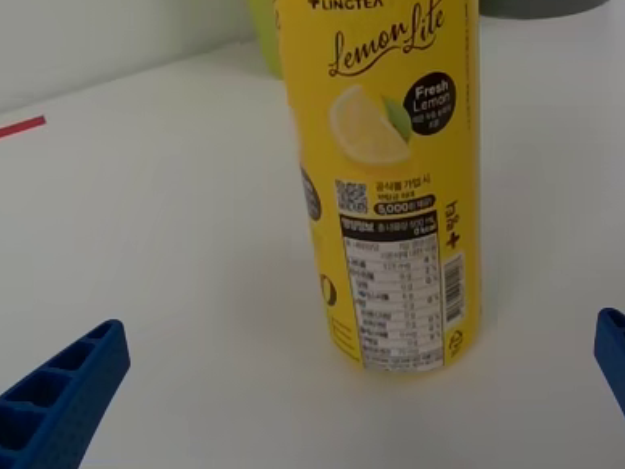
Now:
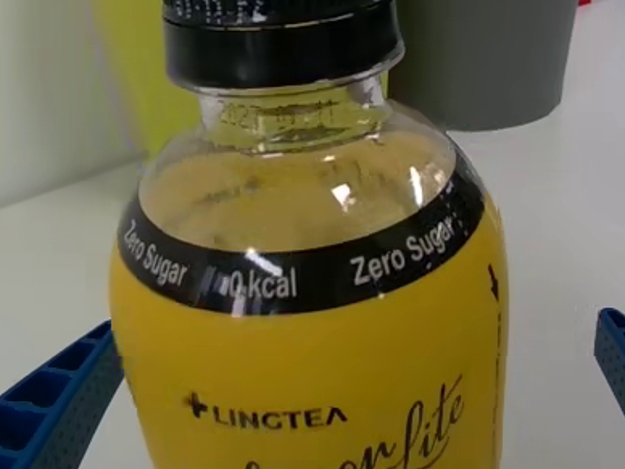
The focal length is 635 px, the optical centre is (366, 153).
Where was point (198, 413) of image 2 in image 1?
[315, 5]
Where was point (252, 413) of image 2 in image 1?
[339, 0]
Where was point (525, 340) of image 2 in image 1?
[546, 151]
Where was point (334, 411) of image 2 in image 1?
out of view
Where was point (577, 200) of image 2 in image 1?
[609, 66]
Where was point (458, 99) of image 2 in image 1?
out of view
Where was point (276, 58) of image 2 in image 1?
out of view
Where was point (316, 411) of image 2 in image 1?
out of view
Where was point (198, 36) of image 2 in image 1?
out of view
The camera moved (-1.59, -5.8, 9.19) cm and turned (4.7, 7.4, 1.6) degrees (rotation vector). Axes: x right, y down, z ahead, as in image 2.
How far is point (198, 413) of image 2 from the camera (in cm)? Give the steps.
Match in image 1: (315, 5)
Lens distortion: small
Corrected for the turn = (315, 5) rotated by (-4.7, -7.4, -1.6) degrees = (229, 59)
Disparity in y = 59 − 413 = -354 px
Pixels from centre = 59 − 153 = -94 px
Depth = (focal length × move down − pixels from centre × move ahead) ÷ disparity = (635 × (-5.8) − (-94) × 9.19) ÷ (-354) = (-3683 − (-863.86)) ÷ (-354) = -2819.14 ÷ (-354) = 8.0 cm
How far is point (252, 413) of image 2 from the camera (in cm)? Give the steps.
Match in image 1: (339, 0)
Lens distortion: small
Corrected for the turn = (339, 0) rotated by (-4.7, -7.4, -1.6) degrees = (253, 54)
Disparity in y = 54 − 413 = -359 px
Pixels from centre = 54 − 153 = -99 px
Depth = (focal length × move down − pixels from centre × move ahead) ÷ disparity = (635 × (-5.8) − (-99) × 9.19) ÷ (-359) = (-3683 − (-909.81)) ÷ (-359) = -2773.19 ÷ (-359) = 7.7 cm
